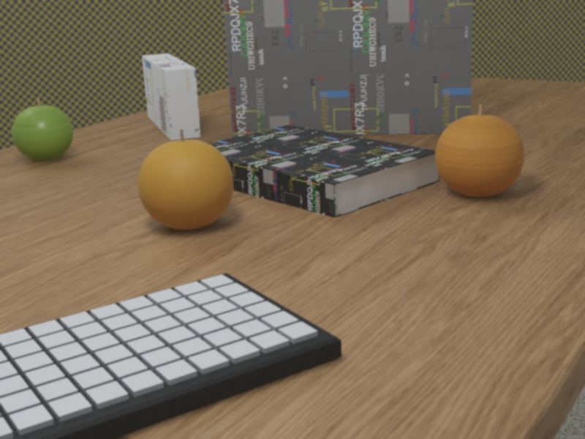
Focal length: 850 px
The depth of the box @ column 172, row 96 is 1.036 m.
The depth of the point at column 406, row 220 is 0.713 m.
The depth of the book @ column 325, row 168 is 0.769 m.
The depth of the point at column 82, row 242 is 0.696 m.
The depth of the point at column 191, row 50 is 4.107 m.
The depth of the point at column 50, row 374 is 0.443 m.
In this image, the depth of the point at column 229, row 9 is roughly 1.007 m.
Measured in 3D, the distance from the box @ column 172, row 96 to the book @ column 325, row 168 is 0.336 m.
